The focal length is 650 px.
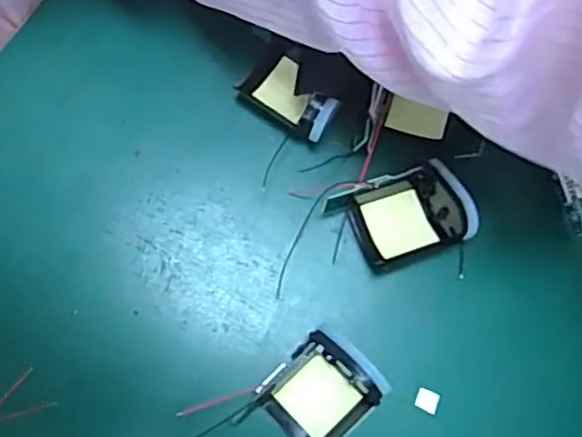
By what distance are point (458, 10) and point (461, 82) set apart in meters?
0.021

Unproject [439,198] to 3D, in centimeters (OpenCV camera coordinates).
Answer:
(6.0, -0.8, 26.7)

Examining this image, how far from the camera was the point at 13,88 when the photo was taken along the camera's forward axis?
0.920ft

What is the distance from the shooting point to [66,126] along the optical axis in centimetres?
28.1

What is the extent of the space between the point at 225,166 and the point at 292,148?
30 millimetres

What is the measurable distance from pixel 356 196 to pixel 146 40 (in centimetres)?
11.7

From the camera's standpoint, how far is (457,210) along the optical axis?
262 millimetres

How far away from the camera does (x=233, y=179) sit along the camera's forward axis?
0.282 metres

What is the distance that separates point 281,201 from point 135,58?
0.092m

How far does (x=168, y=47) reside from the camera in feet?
0.950

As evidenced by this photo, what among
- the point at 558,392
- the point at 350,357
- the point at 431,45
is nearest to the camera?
the point at 431,45

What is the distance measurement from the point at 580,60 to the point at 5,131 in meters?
0.222

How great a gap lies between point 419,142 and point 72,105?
5.99 inches

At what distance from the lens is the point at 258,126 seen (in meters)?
0.284

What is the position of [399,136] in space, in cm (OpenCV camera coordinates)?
(4.7, -3.6, 28.7)

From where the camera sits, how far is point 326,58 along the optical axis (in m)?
0.287

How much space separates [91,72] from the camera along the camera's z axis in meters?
0.285

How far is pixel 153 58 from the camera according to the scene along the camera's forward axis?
289 mm

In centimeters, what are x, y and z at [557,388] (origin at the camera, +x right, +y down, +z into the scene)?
(10.9, 7.0, 27.0)

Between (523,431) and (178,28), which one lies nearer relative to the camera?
(523,431)

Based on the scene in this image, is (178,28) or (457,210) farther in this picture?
(178,28)

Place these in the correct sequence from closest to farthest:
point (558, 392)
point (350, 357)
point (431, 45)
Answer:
point (431, 45) < point (350, 357) < point (558, 392)
